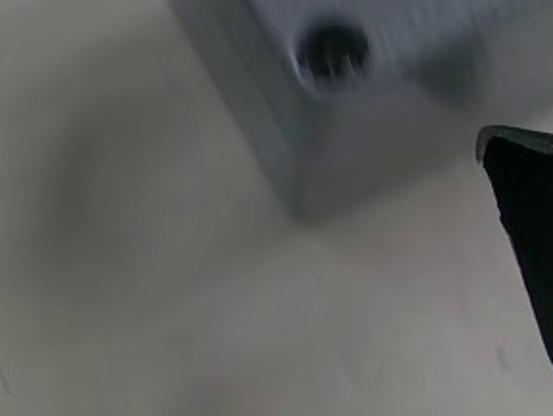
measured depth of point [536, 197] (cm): 10
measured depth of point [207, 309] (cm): 12
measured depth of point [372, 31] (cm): 7
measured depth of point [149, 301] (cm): 12
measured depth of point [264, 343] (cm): 12
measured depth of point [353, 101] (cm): 7
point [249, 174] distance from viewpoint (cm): 13
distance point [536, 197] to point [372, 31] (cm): 3
